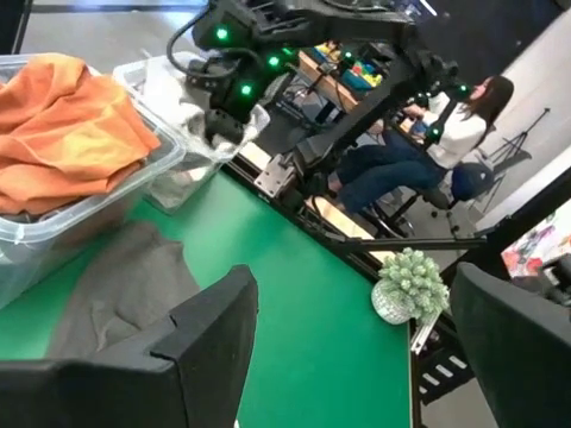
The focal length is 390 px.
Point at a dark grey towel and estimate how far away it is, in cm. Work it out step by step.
Location: (125, 299)
Edge pixels: (51, 336), (181, 244)
Apparent size = √((181 - 51)² + (336 - 244)²) = 159 px
Real size ≈ 19.2 cm
Distance from the camera = focal length · real size / apparent size = 390 · 19.2 / 159 = 47.1 cm
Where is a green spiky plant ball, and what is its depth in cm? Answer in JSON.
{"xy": [409, 285], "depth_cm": 82.7}
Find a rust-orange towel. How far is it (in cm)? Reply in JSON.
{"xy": [42, 113], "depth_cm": 38.3}
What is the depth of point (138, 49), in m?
2.542
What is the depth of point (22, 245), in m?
0.328
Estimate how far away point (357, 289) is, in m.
0.838
